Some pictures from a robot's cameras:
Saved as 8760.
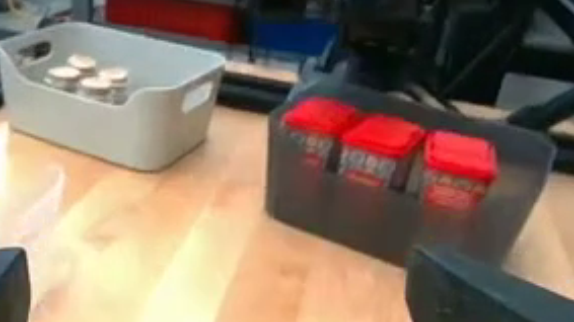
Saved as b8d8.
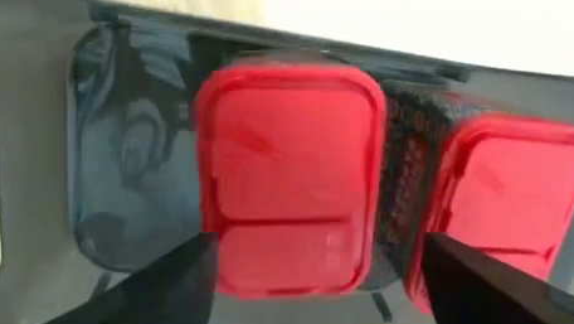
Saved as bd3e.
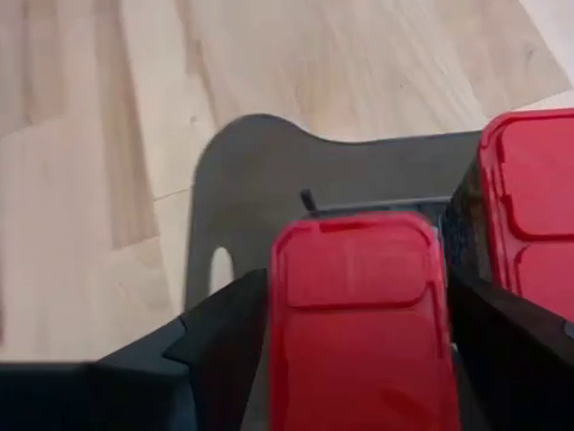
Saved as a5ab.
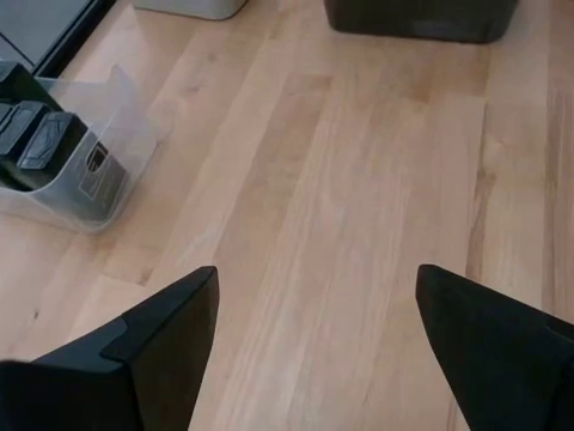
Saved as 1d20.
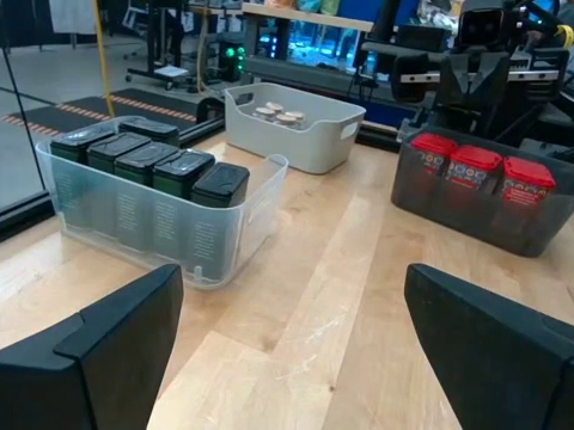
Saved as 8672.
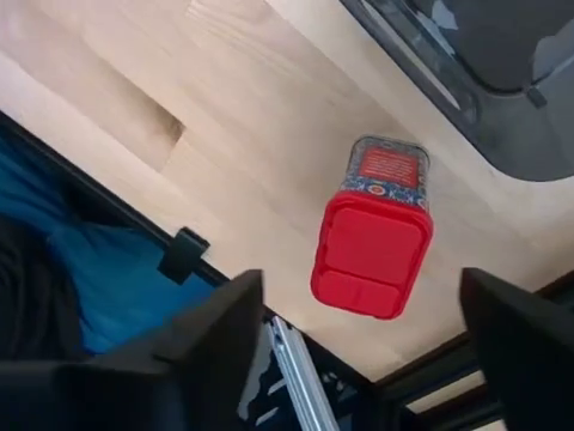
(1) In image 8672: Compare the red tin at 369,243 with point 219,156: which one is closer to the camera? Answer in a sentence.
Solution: Checking the red tin at 369,243 against point 219,156, the one with less depth is the red tin at 369,243.
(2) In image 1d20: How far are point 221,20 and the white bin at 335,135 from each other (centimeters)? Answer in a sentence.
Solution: The segment joining point 221,20 and the white bin at 335,135 has a length of 493.5cm.
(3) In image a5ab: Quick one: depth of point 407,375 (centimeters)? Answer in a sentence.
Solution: The camera sees point 407,375 at a depth of 24.7cm.
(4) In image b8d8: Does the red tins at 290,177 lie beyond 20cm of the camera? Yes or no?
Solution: no
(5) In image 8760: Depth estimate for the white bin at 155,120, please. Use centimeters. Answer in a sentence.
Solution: The white bin at 155,120 has a depth from the camera of 55.1cm.
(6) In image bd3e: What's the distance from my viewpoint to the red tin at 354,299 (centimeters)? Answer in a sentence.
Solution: The range from the camera to the red tin at 354,299 is 9.4cm.
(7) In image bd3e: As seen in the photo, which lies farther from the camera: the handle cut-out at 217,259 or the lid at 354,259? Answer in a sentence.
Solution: For the handle cut-out at 217,259 versus the lid at 354,259, the deeper object is the handle cut-out.
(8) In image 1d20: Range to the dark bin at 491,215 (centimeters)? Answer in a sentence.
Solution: In camera coordinates, the dark bin at 491,215 has a depth of 45.2cm.
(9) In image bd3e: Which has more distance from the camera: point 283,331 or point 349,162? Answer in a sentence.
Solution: Comparing point 349,162 with point 283,331, the object at greater depth is point 349,162.
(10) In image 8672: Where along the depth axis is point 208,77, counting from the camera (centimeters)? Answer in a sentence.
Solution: Looking through the camera, point 208,77 is about 23.9cm away.
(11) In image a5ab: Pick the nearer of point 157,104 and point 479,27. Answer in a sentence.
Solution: Comparing how far point 157,104 and point 479,27 are from the camera, the nearer is point 479,27.
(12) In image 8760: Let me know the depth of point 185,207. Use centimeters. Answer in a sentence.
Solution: From where the picture was taken, point 185,207 is about 53.0cm away.
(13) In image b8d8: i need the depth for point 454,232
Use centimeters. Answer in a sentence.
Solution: From the lens, point 454,232 is about 12.1cm away.
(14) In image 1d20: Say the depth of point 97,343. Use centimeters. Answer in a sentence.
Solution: Looking through the camera, point 97,343 is about 6.2cm away.
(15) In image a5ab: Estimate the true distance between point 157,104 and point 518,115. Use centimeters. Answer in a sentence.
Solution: The distance of point 157,104 from point 518,115 is about 34.9cm.
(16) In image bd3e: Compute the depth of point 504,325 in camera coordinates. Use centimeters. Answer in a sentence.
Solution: From the look of it, point 504,325 is 7.3cm from the camera.
